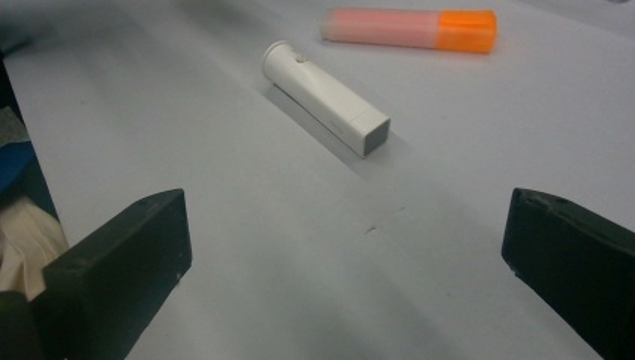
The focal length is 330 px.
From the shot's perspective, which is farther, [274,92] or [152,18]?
[152,18]

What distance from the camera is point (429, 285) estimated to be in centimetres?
13.6

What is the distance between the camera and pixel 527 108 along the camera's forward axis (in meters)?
0.183

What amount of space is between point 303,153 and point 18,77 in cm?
25.1

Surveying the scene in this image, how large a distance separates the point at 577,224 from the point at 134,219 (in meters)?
0.095

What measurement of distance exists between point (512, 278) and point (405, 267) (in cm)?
4.4

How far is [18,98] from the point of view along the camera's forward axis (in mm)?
242

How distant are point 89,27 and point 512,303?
14.73 inches

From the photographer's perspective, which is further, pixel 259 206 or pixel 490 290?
pixel 259 206

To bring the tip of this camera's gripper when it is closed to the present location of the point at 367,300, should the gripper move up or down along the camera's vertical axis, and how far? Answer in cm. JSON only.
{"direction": "down", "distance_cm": 4.4}

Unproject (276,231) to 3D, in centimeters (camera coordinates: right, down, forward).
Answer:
(-1.9, 2.5, 15.7)

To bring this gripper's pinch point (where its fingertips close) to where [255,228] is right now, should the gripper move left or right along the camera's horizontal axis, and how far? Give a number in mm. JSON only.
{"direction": "left", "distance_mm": 39}

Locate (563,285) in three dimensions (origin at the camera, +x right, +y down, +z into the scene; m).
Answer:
(0.055, 0.024, 0.072)

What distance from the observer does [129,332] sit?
6.6 cm

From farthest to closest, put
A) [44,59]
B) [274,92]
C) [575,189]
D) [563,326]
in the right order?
[44,59], [274,92], [575,189], [563,326]

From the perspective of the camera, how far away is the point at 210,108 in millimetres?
212

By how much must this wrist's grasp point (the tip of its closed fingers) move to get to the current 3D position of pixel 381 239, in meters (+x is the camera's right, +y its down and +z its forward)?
(0.021, 0.021, 0.037)

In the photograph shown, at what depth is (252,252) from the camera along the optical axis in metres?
0.153

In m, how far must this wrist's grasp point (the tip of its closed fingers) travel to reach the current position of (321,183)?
0.058

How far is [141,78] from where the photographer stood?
0.239m

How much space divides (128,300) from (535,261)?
0.093 metres

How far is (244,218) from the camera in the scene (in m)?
0.163

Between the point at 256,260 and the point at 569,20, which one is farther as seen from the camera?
the point at 569,20

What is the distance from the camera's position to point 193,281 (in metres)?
0.148

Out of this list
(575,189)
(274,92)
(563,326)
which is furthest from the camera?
(274,92)

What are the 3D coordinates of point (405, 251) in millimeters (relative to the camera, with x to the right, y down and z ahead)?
(39, 32, 145)

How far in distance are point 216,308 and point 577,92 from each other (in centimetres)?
22.4
